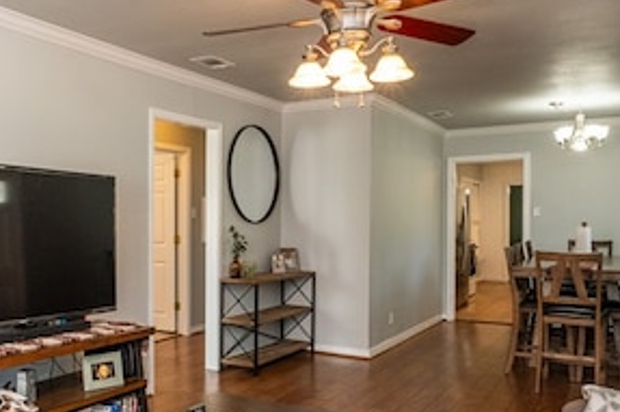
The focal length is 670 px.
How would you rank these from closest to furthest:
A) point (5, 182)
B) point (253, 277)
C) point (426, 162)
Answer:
point (5, 182)
point (253, 277)
point (426, 162)

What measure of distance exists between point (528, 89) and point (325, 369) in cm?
296

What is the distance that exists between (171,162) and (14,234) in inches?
169

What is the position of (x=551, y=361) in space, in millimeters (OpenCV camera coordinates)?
(1961, 1297, 5863)

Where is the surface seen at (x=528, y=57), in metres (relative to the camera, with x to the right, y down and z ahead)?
(1.47, -1.02, 4.94)

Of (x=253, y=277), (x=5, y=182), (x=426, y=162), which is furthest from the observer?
(x=426, y=162)

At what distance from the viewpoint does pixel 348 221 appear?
632 centimetres

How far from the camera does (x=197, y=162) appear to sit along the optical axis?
756 cm

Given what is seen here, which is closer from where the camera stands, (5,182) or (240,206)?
(5,182)

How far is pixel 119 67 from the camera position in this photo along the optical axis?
14.5 ft

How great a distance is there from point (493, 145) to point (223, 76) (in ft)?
14.2

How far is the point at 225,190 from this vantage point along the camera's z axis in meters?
5.70

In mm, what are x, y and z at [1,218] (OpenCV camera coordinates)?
(-1501, 62, 3076)

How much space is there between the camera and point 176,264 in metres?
7.39

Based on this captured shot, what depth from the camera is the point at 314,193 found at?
6.49 meters

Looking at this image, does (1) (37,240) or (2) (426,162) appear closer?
(1) (37,240)

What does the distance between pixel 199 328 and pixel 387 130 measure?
301 cm

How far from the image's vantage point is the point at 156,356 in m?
6.08

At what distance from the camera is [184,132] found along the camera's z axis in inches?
291

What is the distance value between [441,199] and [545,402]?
3.94 metres

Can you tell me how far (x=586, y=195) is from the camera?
806cm

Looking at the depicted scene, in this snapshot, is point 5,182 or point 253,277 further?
point 253,277

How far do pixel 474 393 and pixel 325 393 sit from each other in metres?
1.09
